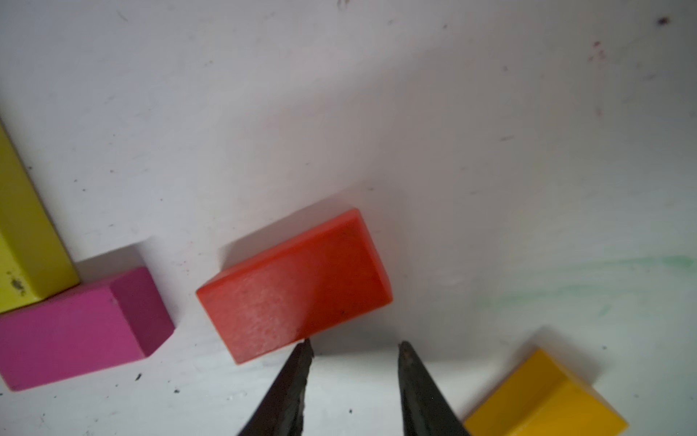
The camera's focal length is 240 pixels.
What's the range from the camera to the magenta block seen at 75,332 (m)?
0.085 meters
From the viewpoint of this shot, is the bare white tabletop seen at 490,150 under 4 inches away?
Yes
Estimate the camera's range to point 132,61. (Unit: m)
0.079 meters
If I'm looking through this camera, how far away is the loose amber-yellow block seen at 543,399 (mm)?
85 millimeters
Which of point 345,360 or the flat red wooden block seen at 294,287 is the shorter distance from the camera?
The flat red wooden block seen at 294,287
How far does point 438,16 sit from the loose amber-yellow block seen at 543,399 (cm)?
12.3 centimeters
